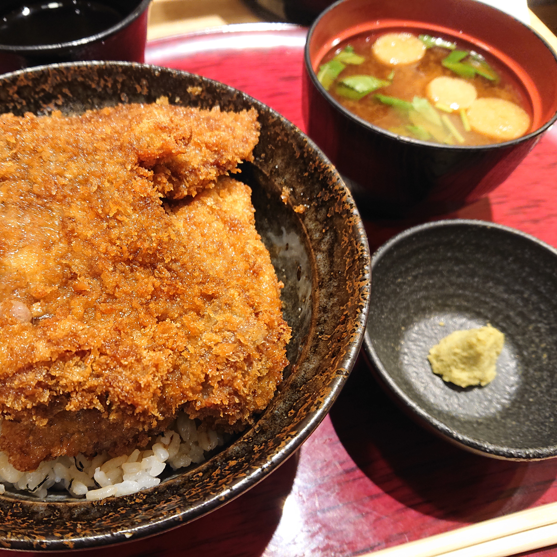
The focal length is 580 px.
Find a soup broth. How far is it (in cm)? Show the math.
Location: (427, 88)
Opposite edges: (322, 62), (530, 114)
Apparent size = √((530 - 322)² + (114 - 62)²) = 214 px
Actual size ≈ 9.0 cm
Depth = focal length · actual size / apparent size = 580 · 9.0 / 214 = 24.4 cm
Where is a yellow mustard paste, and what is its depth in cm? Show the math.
Location: (467, 356)
Opposite edges: (432, 369), (504, 339)
Apparent size = √((504 - 432)² + (369 - 339)²) = 78 px
Actual size ≈ 2.7 cm
Depth = focal length · actual size / apparent size = 580 · 2.7 / 78 = 20.1 cm
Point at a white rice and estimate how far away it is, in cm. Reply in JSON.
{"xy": [74, 475], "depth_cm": 16.7}
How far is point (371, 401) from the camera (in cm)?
19.6
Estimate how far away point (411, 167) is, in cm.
20.4
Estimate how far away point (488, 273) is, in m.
0.228
